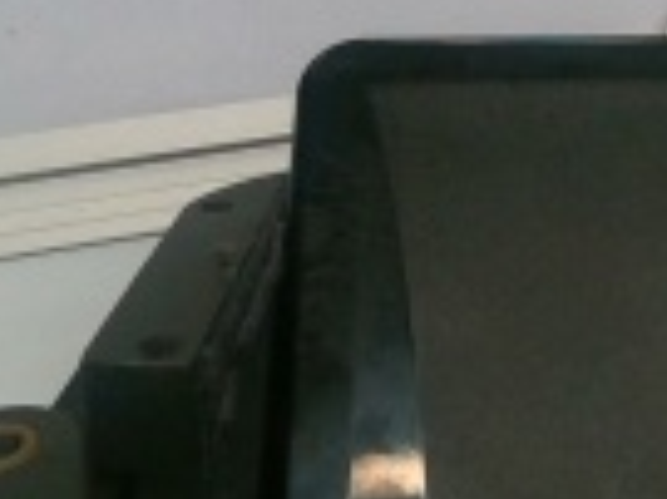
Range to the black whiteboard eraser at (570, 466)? Its depth is about 73 mm.
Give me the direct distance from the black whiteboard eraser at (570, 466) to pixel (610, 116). approx 29 mm
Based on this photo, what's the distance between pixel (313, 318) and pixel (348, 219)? It comes to 9 mm.
